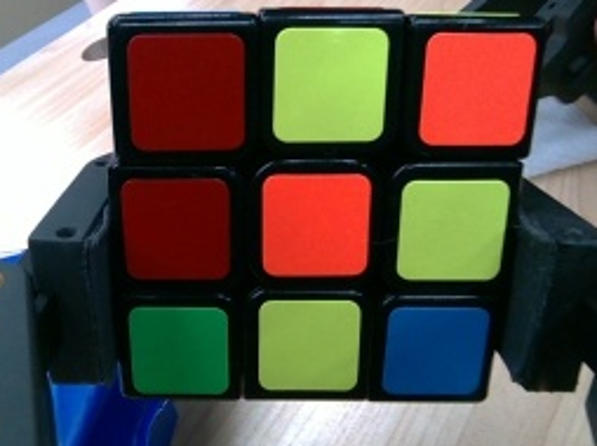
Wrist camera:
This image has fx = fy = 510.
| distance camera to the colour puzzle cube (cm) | 7 |
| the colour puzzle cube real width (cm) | 6 |
